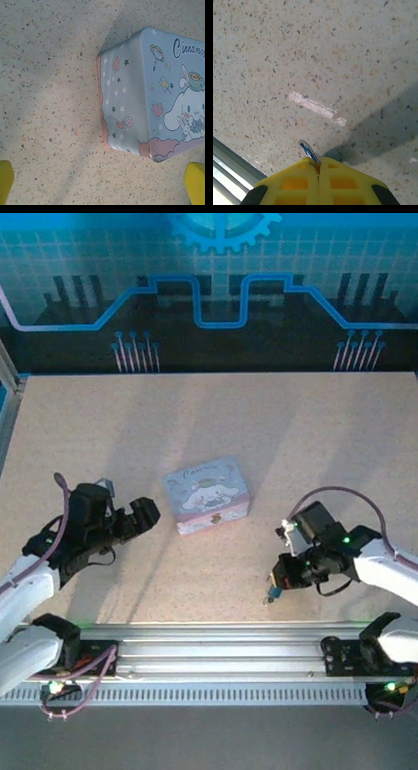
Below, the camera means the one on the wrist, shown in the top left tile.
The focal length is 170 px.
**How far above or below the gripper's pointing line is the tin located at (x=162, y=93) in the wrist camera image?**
In the eye-in-hand camera, the up/down gap between the gripper's aim and the tin located at (x=162, y=93) is 7mm up.

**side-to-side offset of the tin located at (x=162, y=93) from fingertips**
The left-right offset of the tin located at (x=162, y=93) with respect to the end effector is 63mm right.

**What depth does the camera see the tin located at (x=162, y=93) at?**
The tin located at (x=162, y=93) lies at roughly 170mm from the camera.

